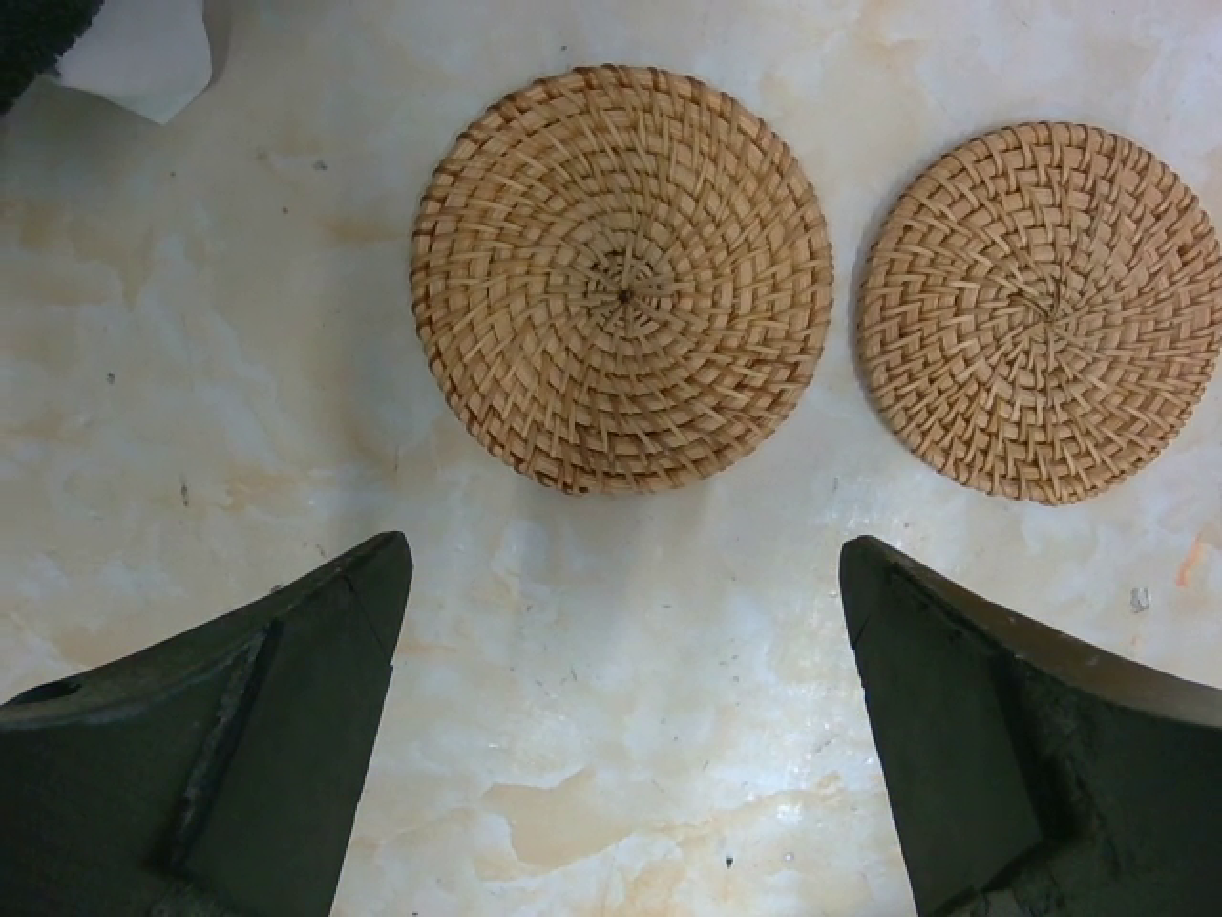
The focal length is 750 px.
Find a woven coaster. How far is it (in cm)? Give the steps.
Position in the image: (621, 249)
Edges: (615, 67), (627, 489)
Span in the image = √((627 − 615)² + (489 − 67)²) = 422 px
True span ≈ 10.5 cm
Distance from the camera = focal length × true span / span in the image = 750 × 10.5 / 422 = 18.7 cm
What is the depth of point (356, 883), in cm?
20.9
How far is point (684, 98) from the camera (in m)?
0.18
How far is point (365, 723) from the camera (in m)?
0.13
